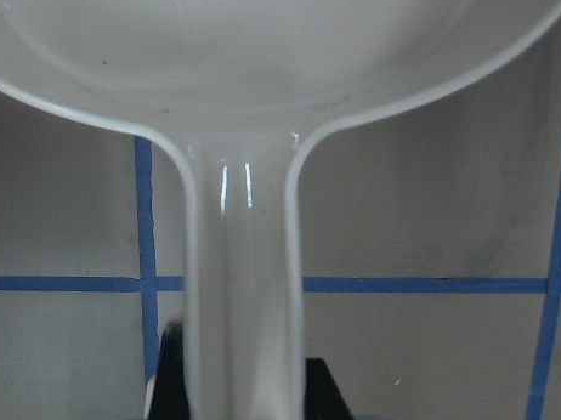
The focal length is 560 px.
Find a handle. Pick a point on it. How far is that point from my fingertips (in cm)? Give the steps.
Where the fingertips would meet: at (242, 395), depth ≈ 16.0 cm
Handle: at (244, 365), depth ≈ 14.4 cm
Forward = object depth − fingertip depth = 14.4 − 16.0 = -1.6 cm
Right of the fingertips ≈ -0.1 cm
Down from the fingertips ≈ -1.3 cm
Distance = √(forward² + right² + down²) = √((-1.6)² + (-0.1)² + (-1.3)²) = 2.1 cm
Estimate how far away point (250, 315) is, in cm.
14.5
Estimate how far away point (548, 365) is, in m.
0.348
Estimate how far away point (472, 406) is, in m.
0.358
